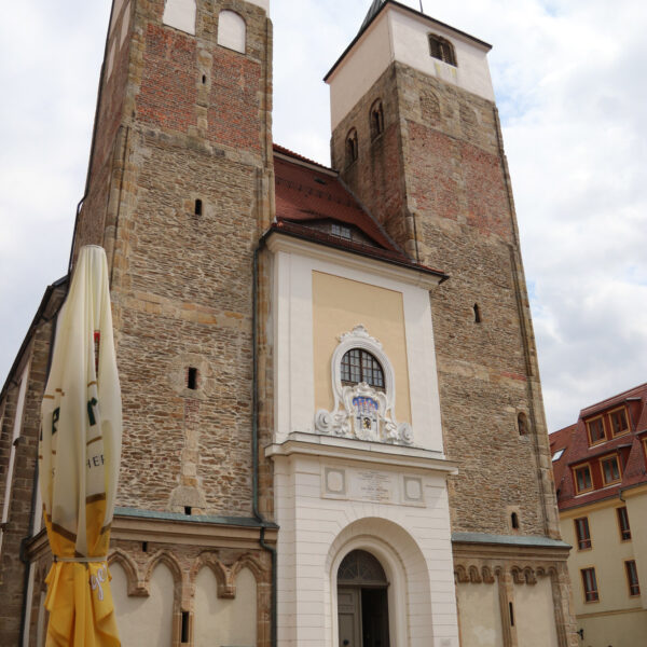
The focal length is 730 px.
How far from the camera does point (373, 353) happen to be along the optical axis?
17.0 metres

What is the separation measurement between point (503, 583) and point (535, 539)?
165 centimetres

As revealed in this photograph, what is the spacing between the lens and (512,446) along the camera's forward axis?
18922 millimetres

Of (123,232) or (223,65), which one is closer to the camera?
(123,232)

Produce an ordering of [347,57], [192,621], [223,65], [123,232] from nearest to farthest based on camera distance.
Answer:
[192,621]
[123,232]
[223,65]
[347,57]

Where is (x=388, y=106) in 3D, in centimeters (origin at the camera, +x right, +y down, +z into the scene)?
(203, -678, 2273)

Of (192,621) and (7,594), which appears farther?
(7,594)

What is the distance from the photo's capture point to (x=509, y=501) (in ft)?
59.5

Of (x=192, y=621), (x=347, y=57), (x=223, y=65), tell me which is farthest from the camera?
(x=347, y=57)

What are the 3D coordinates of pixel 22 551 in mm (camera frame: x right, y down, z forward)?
(-6640, 5024, 16062)

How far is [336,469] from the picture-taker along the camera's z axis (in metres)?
15.0

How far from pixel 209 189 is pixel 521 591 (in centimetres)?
1198

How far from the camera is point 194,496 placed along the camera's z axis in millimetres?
13914

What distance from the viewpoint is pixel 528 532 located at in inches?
714

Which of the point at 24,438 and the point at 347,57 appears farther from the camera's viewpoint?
the point at 347,57

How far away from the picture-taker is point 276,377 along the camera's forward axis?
15.5 meters

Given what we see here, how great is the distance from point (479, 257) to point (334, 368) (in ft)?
23.3

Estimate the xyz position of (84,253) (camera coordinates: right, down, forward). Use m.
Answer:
(-3.22, -0.94, 9.84)

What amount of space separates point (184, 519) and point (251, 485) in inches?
65.5

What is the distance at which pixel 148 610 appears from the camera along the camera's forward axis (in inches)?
497

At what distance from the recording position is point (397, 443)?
16.2 m

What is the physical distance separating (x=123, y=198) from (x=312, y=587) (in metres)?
8.90

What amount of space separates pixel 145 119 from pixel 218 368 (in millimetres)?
6273
